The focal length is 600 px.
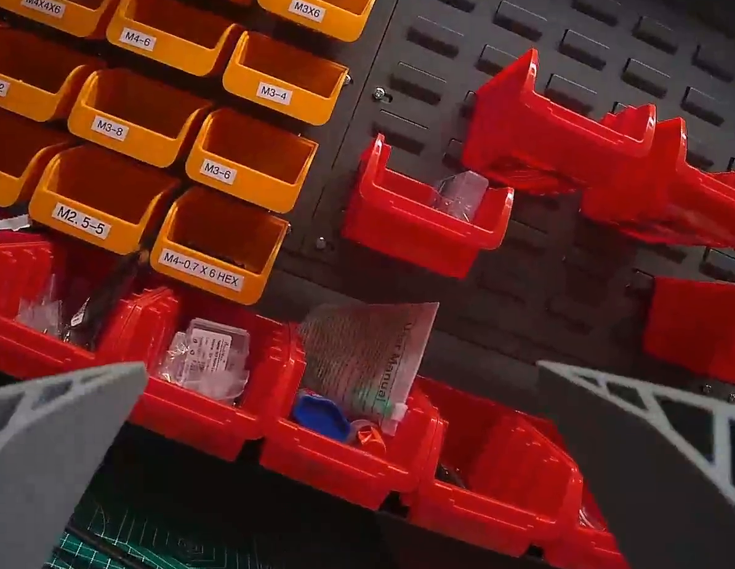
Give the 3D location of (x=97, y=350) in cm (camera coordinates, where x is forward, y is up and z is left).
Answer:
(36.3, -4.4, 16.6)

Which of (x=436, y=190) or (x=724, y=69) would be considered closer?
(x=436, y=190)

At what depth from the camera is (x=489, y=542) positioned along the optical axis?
403 millimetres

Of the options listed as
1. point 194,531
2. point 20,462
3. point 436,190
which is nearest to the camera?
point 20,462

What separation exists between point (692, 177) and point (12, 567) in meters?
0.466

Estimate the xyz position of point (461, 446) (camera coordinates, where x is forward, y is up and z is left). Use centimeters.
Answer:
(53.6, -14.3, -8.3)

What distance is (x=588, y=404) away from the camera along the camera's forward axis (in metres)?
0.098

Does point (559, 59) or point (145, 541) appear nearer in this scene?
point (145, 541)

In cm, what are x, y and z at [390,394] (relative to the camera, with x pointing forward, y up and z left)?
(42.5, -7.8, -1.7)

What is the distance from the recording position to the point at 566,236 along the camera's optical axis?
582 millimetres

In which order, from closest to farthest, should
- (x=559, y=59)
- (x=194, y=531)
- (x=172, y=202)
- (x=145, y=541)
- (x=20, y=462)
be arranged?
1. (x=20, y=462)
2. (x=145, y=541)
3. (x=194, y=531)
4. (x=172, y=202)
5. (x=559, y=59)

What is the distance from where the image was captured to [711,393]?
61.6 cm

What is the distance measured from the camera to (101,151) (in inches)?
18.39

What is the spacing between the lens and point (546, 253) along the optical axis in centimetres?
58.0

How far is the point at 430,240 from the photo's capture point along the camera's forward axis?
1.343 feet

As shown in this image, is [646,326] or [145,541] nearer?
[145,541]

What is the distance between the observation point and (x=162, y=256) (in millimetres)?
452

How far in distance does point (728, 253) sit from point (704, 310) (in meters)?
0.144

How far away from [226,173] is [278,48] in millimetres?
140

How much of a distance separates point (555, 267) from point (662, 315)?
0.108 m

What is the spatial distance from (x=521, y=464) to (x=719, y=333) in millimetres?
198

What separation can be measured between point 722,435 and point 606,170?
391mm

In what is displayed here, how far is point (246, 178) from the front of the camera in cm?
45.6
